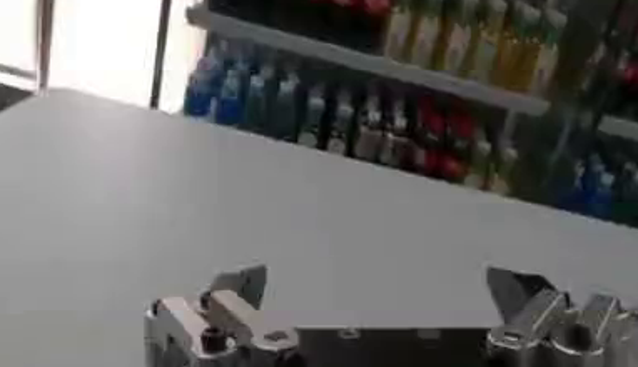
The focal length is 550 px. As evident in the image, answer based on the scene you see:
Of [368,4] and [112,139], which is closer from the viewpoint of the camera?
[112,139]

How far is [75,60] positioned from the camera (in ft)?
6.84

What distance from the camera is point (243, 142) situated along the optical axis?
0.57 meters

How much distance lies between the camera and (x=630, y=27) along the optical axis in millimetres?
1098

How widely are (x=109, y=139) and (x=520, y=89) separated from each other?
3.471 ft

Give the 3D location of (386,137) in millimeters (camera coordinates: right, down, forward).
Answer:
(169, -115, 1352)

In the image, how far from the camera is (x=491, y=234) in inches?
20.45

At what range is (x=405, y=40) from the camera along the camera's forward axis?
127.2 cm

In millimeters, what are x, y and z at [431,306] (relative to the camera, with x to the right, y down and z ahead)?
(83, 89, 407)

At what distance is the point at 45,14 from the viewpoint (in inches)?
77.26

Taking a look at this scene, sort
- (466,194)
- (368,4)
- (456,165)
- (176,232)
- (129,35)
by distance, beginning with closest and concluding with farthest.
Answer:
(176,232)
(466,194)
(368,4)
(456,165)
(129,35)

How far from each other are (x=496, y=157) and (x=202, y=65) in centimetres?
78.7

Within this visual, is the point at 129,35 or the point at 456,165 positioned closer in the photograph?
the point at 456,165

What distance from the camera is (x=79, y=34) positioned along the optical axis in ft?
6.67

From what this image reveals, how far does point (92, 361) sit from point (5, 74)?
7.220 feet

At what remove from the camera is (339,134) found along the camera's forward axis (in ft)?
4.52

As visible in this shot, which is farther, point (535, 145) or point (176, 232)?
point (535, 145)

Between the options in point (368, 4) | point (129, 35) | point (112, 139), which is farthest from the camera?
point (129, 35)

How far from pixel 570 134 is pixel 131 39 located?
1.55m

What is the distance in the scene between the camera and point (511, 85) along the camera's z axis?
1301 millimetres

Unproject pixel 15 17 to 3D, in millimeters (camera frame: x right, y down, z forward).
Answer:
(-1119, -617, 2044)

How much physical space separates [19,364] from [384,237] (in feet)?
0.92

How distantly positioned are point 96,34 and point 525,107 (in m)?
1.55
